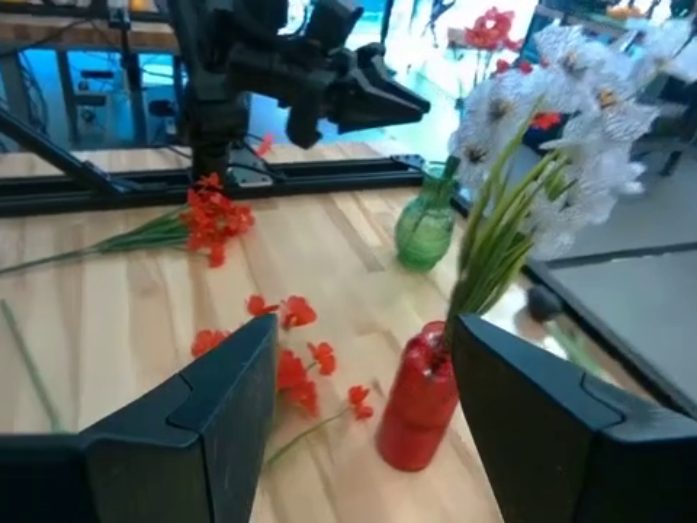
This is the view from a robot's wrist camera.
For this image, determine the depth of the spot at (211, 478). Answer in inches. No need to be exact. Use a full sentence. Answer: The distance from the camera to the spot at (211, 478) is 2 in.
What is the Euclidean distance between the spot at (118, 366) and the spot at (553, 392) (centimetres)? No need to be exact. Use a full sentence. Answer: The straight-line distance between the spot at (118, 366) and the spot at (553, 392) is 44 cm.
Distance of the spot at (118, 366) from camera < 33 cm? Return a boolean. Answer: False
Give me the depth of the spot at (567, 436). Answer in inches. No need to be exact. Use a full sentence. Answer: The depth of the spot at (567, 436) is 3 in.
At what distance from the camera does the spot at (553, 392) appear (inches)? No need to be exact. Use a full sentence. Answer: In this image, the depth of the spot at (553, 392) is roughly 3 in.
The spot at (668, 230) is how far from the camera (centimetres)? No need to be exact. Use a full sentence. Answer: Looking through the camera, the spot at (668, 230) is about 270 cm away.
